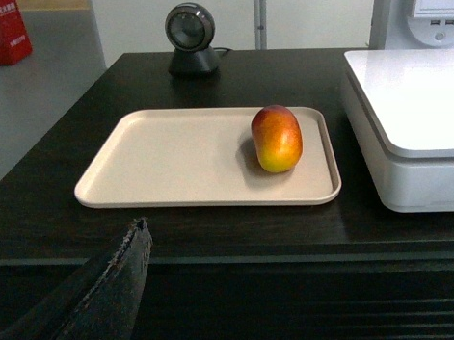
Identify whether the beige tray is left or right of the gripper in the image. left
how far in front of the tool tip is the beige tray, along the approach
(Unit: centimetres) 35.1
